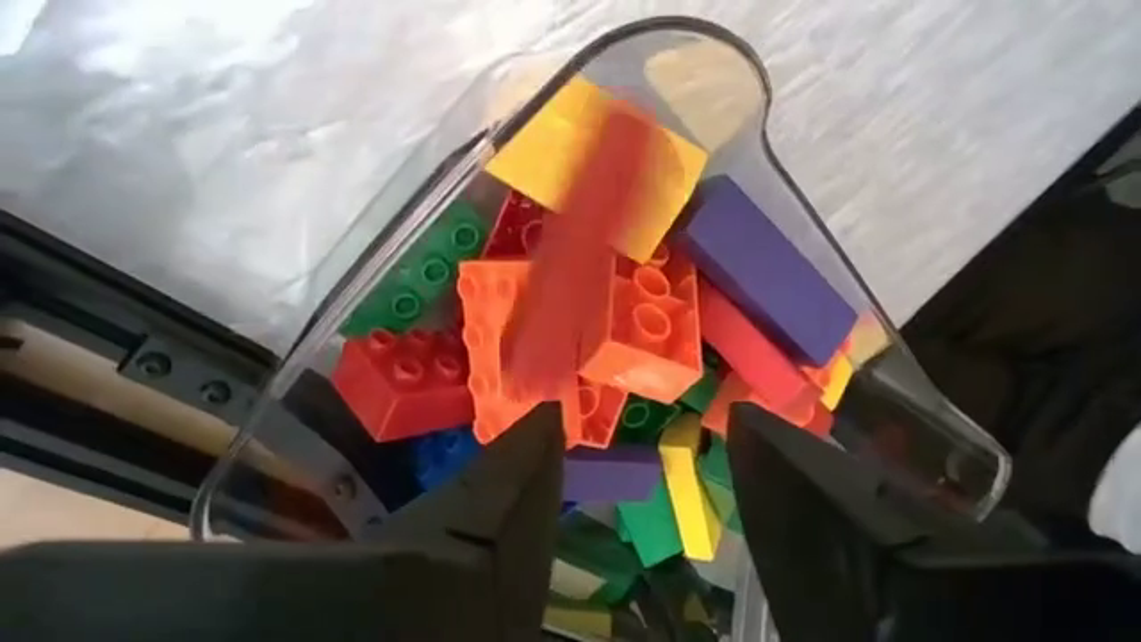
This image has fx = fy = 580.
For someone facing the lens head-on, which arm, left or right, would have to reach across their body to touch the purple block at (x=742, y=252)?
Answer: right
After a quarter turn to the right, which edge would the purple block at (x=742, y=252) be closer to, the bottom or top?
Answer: bottom
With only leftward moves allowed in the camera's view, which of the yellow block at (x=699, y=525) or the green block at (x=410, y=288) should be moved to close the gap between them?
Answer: the yellow block
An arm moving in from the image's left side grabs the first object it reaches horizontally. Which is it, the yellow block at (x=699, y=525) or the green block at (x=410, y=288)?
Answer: the green block
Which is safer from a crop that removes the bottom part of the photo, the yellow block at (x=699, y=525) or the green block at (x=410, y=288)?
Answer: the green block
